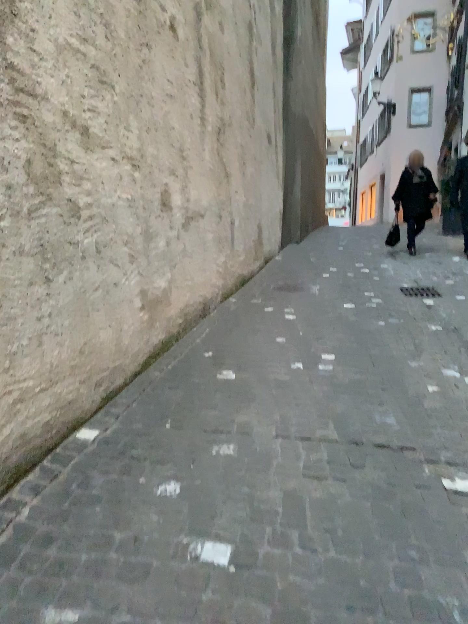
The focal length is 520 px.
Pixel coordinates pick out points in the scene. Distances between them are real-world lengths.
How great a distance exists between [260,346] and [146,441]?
139 centimetres

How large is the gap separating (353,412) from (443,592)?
1.15m

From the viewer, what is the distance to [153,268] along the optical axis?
3.25m

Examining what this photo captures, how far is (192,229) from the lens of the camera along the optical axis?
13.2 feet

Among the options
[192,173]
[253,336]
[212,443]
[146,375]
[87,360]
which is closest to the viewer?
[212,443]

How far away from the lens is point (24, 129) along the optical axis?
1.98 meters

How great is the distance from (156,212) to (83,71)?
103cm

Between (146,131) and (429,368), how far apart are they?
2239mm

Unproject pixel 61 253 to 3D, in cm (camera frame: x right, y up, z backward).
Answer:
(-74, 22, -223)

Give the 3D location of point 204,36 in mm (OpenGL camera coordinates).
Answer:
(-235, 2229, -4309)

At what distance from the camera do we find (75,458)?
214 centimetres

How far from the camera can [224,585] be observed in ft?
4.93

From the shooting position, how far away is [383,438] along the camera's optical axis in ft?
7.70

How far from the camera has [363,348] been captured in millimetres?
3520

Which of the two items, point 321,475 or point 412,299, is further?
point 412,299

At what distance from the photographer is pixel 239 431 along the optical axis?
240 centimetres

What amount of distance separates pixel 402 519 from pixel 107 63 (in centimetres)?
244

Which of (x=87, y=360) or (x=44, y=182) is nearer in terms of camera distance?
(x=44, y=182)

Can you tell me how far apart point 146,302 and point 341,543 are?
1.89 metres

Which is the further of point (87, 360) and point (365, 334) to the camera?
point (365, 334)

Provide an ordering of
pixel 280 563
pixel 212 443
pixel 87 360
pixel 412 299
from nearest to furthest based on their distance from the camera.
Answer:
pixel 280 563
pixel 212 443
pixel 87 360
pixel 412 299

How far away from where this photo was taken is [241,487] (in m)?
1.97

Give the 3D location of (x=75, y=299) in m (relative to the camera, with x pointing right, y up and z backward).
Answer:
(-0.71, 0.02, -2.35)
